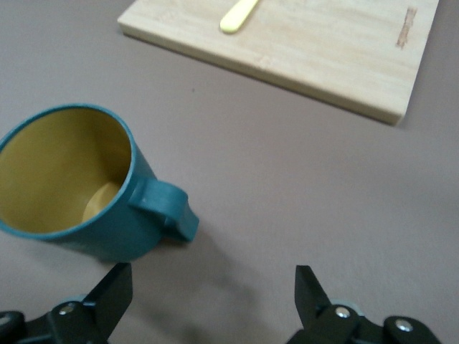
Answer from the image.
Determine the left-right offset of the cup @ x=72, y=179 from the fingertips. Round it. Don't use digits.
Answer:
Eleven centimetres left
What's the along-axis gap between the gripper tips and the cup @ x=72, y=179? Round it. Don't use digits.
Answer:
Five centimetres
How much higher or lower than the tool line is the cup @ x=72, y=179, as seen by the wrist camera? Round it. Don't use digits.
Answer:
Six centimetres up
